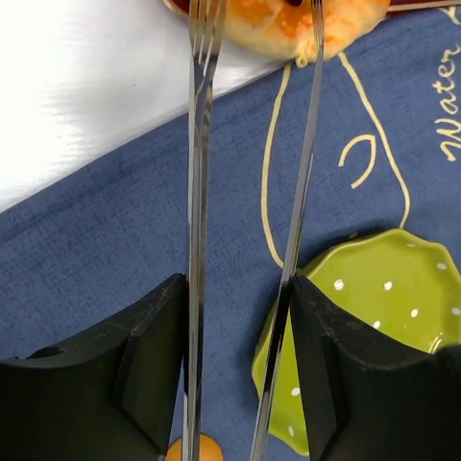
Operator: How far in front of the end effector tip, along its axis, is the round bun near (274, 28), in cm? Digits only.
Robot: 11.4
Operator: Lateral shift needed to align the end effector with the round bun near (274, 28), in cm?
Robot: 1.6 right
